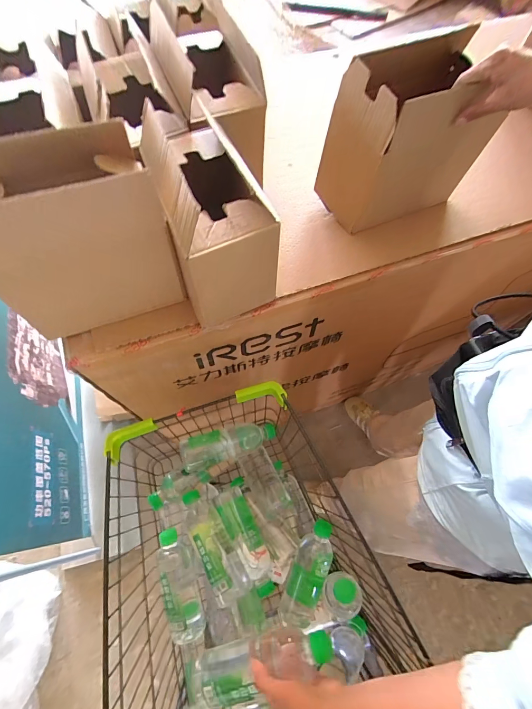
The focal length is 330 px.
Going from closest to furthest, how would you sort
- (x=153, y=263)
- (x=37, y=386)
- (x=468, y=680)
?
(x=468, y=680)
(x=153, y=263)
(x=37, y=386)

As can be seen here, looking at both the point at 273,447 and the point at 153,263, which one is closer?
the point at 153,263

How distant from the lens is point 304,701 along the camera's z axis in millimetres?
355

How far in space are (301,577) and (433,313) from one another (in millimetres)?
698

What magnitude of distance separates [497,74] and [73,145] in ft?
1.747

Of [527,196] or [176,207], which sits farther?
[527,196]

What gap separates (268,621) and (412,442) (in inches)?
18.13

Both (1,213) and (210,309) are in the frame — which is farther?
(210,309)

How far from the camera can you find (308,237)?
0.639m

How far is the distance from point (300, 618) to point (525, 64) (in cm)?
88.9

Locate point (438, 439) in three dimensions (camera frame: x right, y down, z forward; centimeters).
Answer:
(24.3, 12.1, 45.8)

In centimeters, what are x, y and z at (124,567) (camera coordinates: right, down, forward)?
(-44.0, 66.3, 96.8)

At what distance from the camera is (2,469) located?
2.346ft

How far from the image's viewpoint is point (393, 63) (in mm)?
513

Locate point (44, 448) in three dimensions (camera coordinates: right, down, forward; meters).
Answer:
(-0.610, 0.262, 0.869)

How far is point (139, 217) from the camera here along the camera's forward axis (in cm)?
40.7

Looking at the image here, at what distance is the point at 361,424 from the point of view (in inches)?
47.97

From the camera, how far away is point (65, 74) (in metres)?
0.539

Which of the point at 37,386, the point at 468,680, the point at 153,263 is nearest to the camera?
the point at 468,680

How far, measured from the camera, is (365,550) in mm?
439

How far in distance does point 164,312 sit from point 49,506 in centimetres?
67.5

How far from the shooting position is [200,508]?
1.987ft

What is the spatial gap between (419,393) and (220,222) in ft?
4.080
